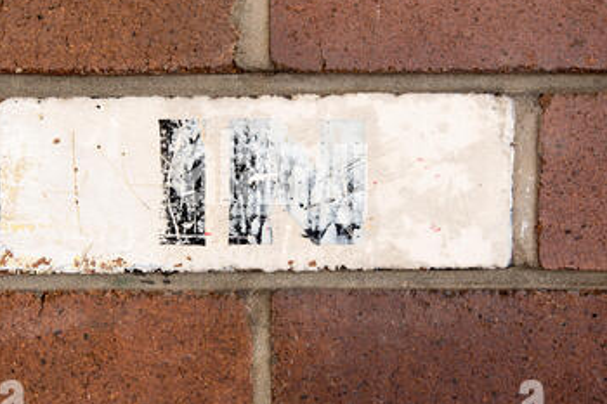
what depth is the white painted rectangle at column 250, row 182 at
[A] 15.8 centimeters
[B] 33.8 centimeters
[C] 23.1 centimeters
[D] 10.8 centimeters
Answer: B
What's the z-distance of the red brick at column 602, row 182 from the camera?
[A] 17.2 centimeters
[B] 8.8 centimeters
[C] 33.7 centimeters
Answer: C
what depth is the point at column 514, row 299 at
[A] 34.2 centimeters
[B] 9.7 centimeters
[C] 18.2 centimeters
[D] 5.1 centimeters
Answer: A
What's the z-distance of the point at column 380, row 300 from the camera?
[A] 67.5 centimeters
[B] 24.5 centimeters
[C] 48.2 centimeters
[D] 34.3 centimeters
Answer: D
